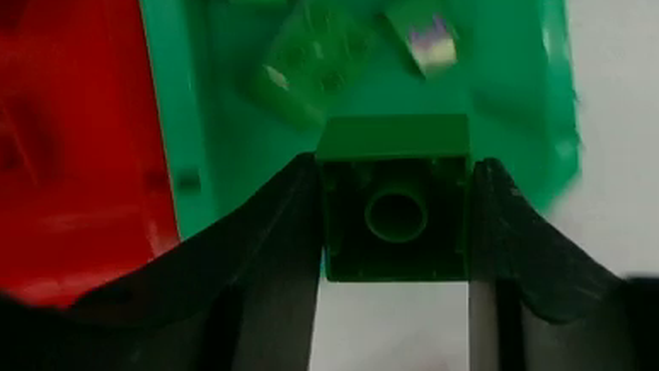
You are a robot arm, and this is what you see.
Looking at the gripper, is the green bin located at (555,19) off to its left or its right? Answer in JSON.
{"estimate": "right"}
What left-right shift would put the TCP in line with the green brick located at (394,220)? Use cm. Answer in JSON. Positive means left.
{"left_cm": -0.2}
